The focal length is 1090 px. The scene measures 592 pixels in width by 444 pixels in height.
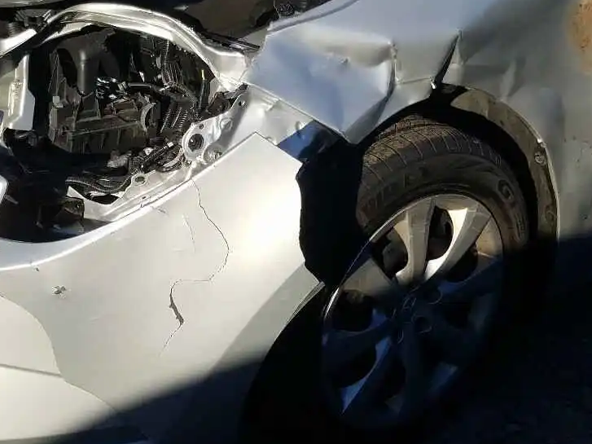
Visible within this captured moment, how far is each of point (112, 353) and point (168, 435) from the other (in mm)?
211

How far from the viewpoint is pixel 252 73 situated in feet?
6.16

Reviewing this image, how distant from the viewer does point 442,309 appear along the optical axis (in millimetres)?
2417

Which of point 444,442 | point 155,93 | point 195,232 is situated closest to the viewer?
point 195,232

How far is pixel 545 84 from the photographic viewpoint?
7.39ft

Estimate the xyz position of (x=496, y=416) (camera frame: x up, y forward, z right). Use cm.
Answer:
(-47, 269, 48)

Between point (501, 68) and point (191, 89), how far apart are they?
606mm

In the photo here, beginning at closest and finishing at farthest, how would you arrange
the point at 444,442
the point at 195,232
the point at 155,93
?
1. the point at 195,232
2. the point at 155,93
3. the point at 444,442

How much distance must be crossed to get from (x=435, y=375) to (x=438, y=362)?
30 millimetres

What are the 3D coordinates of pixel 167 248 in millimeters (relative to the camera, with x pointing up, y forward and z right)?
(-45, 1842, -218)

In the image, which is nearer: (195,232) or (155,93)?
(195,232)

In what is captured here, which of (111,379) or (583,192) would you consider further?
(583,192)

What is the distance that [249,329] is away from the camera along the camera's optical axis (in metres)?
1.93

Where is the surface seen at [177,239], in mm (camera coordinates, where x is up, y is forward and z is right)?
(-30, 1841, -201)

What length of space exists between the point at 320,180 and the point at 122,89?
54cm

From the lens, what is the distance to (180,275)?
6.10 ft

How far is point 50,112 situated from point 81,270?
1.46 feet

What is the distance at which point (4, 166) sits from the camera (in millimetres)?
1966

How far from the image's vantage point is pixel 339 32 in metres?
1.95

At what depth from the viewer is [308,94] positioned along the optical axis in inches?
73.9

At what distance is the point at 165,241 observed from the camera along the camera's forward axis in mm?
1838

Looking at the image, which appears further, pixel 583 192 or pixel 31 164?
pixel 583 192

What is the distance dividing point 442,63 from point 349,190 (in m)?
0.30
